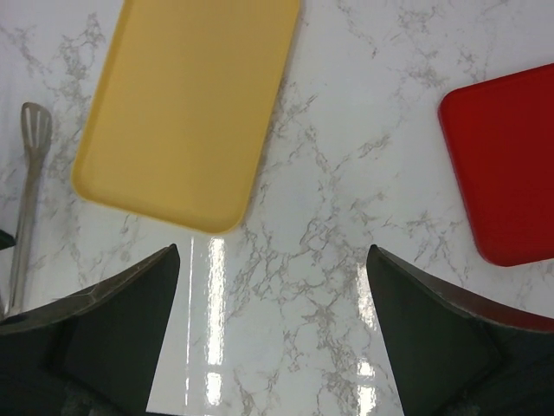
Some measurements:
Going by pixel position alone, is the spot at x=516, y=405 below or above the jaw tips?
Below
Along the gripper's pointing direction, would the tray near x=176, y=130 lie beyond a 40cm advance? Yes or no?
No
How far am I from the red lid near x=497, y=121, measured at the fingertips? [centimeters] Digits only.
31.8
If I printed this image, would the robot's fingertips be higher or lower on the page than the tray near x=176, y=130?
Lower
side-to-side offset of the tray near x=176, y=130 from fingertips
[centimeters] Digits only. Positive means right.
-11.3
